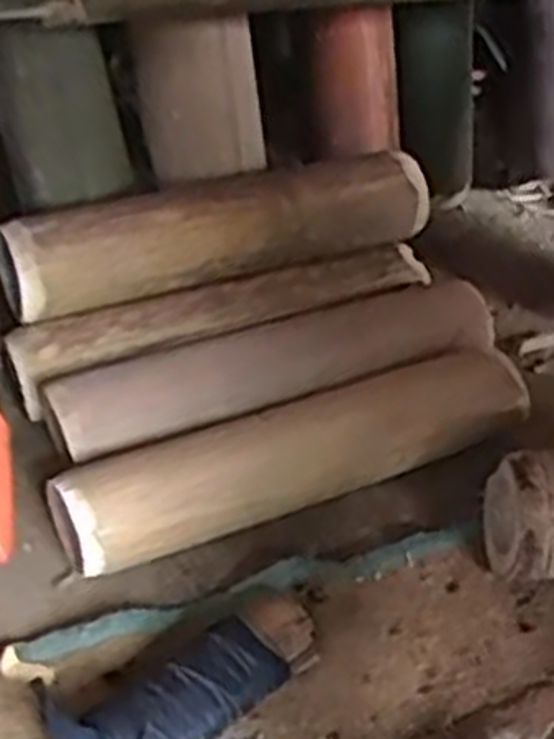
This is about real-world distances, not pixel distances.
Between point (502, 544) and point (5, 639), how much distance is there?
0.251 meters

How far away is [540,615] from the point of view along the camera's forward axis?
542mm

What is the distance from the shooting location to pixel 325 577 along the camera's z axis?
55.1 centimetres

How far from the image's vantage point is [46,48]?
655 millimetres

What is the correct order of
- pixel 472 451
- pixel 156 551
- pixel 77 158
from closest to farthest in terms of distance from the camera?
pixel 156 551 → pixel 472 451 → pixel 77 158

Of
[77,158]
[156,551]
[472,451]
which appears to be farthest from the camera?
[77,158]

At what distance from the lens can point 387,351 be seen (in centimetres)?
63.7

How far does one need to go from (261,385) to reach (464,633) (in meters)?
0.176

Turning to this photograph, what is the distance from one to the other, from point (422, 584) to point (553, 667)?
0.265ft

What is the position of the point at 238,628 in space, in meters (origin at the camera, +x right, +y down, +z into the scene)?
(-0.018, 0.120, 0.504)

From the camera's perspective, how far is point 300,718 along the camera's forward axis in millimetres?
498

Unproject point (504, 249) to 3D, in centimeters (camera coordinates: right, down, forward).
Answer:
(17.0, -8.9, 82.8)

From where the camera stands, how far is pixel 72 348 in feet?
2.076

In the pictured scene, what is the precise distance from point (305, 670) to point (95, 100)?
386mm

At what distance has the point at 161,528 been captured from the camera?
0.549 m

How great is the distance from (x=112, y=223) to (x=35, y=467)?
0.144m

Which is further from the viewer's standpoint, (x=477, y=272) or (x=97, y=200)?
(x=477, y=272)

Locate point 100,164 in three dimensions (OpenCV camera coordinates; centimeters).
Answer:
(-11.5, -13.3, 75.9)

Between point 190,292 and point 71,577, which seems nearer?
point 71,577

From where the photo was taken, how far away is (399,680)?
1.685 feet

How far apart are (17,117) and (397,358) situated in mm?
273

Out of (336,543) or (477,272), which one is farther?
(477,272)

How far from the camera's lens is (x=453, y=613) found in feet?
1.794
